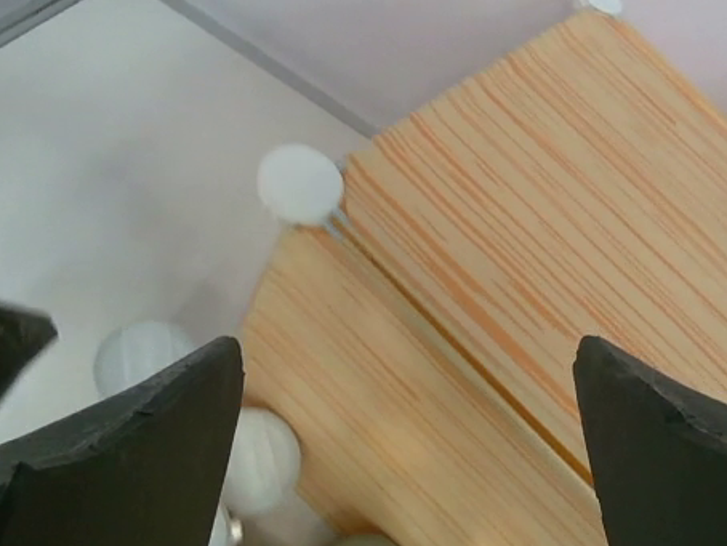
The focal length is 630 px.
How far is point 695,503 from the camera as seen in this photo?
0.083 meters

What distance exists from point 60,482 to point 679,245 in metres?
0.346

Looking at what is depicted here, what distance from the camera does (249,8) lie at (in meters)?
0.734

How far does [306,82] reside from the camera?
0.759 m

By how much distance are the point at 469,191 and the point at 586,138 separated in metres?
0.101

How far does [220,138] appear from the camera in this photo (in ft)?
2.220

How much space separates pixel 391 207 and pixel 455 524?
19.0 cm

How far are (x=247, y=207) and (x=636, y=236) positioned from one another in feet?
1.354

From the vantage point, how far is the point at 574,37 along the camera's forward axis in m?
0.400

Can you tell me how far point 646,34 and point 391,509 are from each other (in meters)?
0.450

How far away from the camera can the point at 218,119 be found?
688 millimetres

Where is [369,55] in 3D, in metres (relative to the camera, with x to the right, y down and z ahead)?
(0.007, -0.242, 0.698)

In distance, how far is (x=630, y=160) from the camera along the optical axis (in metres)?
0.360

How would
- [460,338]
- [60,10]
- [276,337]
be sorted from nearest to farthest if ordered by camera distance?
1. [460,338]
2. [276,337]
3. [60,10]

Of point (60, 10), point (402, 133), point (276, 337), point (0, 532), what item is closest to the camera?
point (0, 532)

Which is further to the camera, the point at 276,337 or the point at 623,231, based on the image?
the point at 276,337

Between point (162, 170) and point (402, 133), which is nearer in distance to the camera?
point (402, 133)

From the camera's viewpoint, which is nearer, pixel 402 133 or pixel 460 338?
pixel 460 338

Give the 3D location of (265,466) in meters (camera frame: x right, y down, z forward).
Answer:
(-0.062, 0.124, 0.404)

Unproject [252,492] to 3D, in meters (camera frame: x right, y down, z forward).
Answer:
(-0.069, 0.137, 0.396)

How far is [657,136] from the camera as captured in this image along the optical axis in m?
0.382

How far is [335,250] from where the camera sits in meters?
0.277

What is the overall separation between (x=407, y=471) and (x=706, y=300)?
0.193 metres
